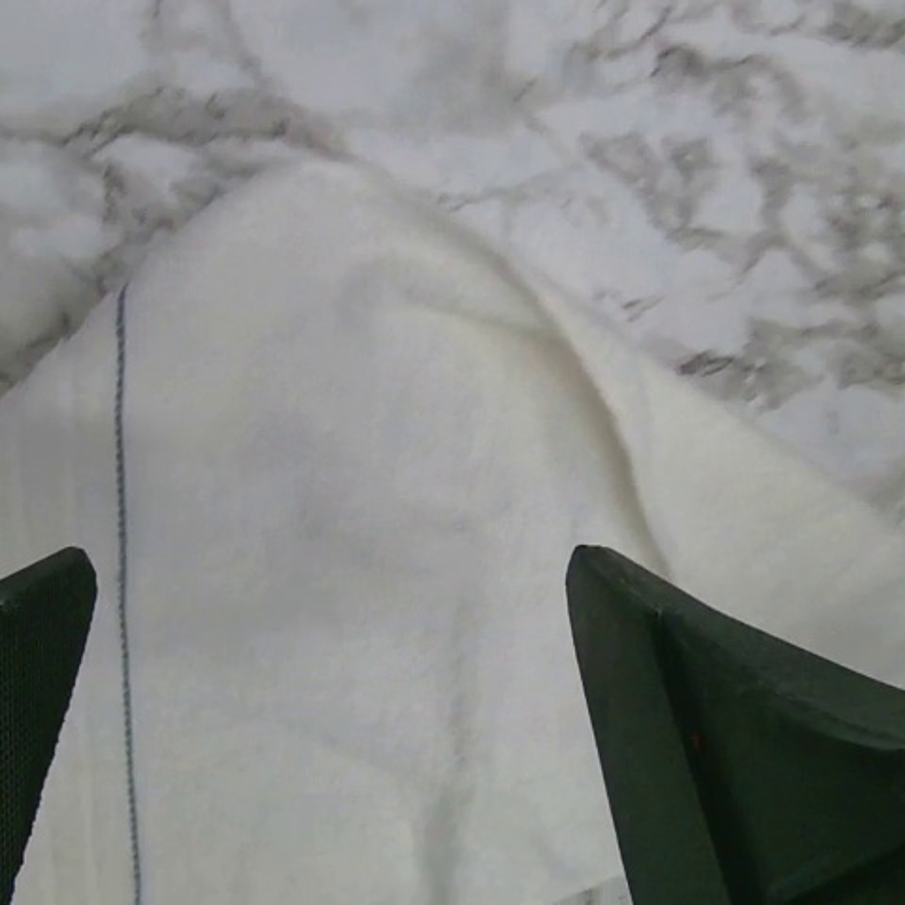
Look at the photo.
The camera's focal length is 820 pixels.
- towel in frame: true
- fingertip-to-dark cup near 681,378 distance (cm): not in the image
